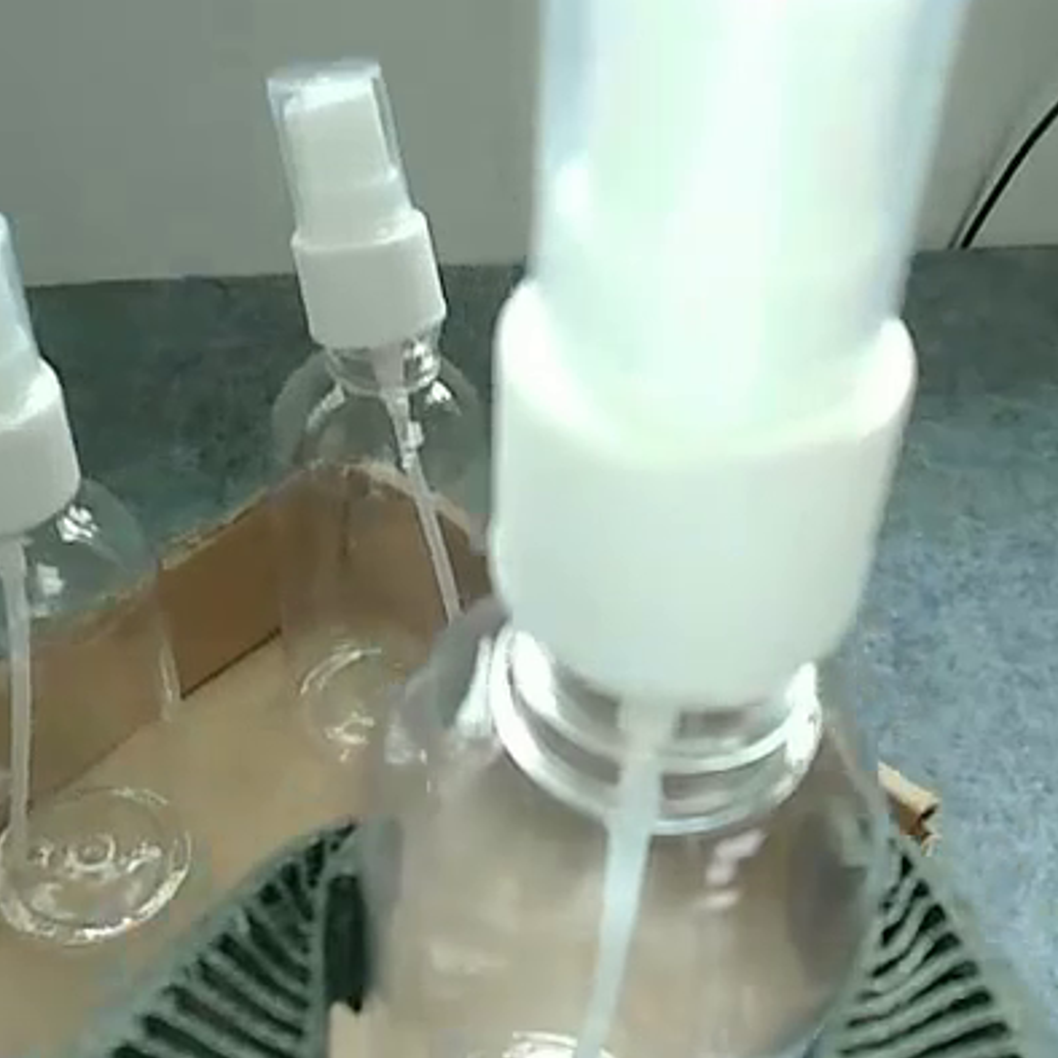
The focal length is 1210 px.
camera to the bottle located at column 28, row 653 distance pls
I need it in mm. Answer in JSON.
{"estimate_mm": 180}
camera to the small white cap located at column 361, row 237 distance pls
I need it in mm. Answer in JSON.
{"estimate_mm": 190}
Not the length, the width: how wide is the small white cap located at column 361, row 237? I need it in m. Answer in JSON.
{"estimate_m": 0.018}
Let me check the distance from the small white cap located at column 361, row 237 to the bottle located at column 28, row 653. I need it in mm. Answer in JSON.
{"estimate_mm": 81}
